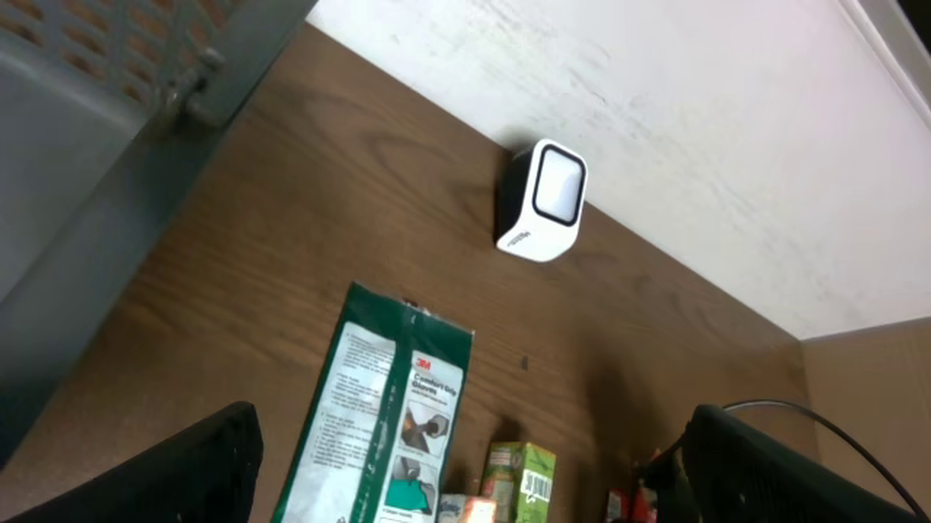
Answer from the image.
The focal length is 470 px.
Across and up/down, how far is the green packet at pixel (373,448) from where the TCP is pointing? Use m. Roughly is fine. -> left: 0.08 m / down: 0.24 m
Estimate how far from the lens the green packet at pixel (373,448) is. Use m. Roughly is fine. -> 0.39 m
